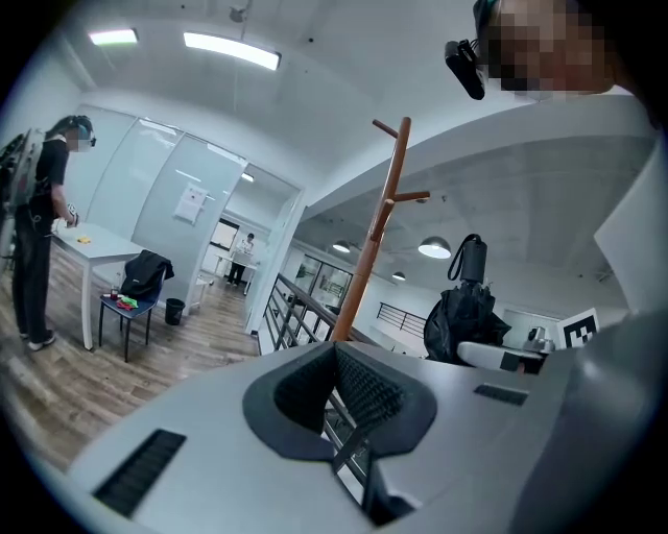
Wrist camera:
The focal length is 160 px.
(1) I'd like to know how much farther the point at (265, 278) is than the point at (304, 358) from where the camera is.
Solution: Relative to the camera, the point at (265, 278) is deeper than the point at (304, 358) by 220 cm.
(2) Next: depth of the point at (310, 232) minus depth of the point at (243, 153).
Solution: Relative to the point at (243, 153), the point at (310, 232) is further back by 344 cm.
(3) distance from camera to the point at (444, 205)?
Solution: The distance between the lens and the point at (444, 205) is 259 cm.
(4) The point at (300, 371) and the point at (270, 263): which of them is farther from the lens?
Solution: As for the point at (300, 371) and the point at (270, 263), the farther away is the point at (270, 263).
